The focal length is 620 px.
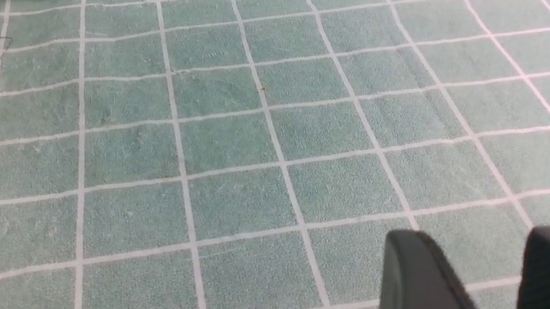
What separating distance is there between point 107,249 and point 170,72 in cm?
12.7

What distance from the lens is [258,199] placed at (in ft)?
0.953

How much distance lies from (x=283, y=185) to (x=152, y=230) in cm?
6.5

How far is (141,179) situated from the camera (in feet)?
0.977

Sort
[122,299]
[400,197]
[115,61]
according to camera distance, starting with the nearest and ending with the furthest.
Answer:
[122,299] < [400,197] < [115,61]

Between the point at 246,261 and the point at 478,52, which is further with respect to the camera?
the point at 478,52

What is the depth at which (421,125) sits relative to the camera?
1.075 feet

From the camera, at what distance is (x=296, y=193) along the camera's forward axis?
293 mm

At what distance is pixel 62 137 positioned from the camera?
12.48 inches

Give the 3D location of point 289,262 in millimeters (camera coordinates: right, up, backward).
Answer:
(6, -46, -265)

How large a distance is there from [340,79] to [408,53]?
48 mm

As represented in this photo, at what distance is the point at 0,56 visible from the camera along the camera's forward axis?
36.5cm

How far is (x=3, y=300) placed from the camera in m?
0.250

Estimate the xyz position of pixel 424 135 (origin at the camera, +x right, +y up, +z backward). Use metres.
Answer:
(0.076, 0.010, -0.323)

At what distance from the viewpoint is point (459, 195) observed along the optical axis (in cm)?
29.4

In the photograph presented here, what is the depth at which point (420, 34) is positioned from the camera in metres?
0.386

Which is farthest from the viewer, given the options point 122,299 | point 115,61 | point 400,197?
point 115,61

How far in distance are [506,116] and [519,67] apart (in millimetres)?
45

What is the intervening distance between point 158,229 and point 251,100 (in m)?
0.099

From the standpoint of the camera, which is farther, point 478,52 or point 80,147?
point 478,52

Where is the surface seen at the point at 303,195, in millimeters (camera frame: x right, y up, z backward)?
(13, -19, -292)

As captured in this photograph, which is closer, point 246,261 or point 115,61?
point 246,261

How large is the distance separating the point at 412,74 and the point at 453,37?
4.7 centimetres
